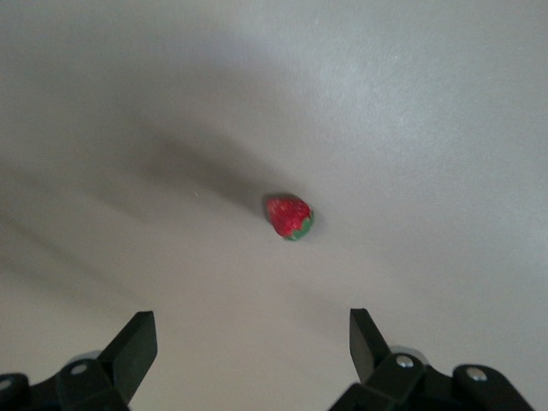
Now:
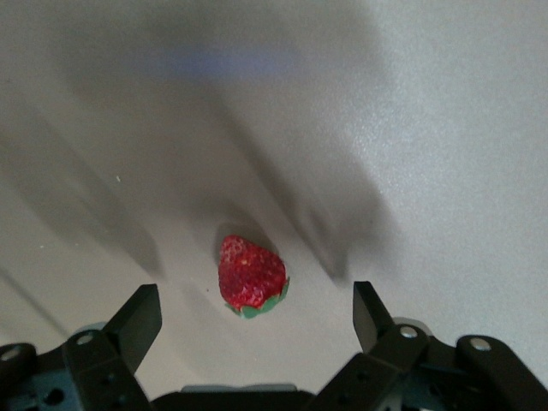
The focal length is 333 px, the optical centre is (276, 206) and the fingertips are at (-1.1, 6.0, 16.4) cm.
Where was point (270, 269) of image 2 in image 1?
[299, 207]
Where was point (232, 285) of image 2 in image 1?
[280, 223]
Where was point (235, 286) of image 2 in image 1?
[282, 223]
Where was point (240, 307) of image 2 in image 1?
[290, 230]
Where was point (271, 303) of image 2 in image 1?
[306, 224]
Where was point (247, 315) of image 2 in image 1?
[296, 233]
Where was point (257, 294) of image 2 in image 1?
[296, 221]
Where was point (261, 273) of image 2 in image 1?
[294, 210]
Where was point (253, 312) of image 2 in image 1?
[298, 233]
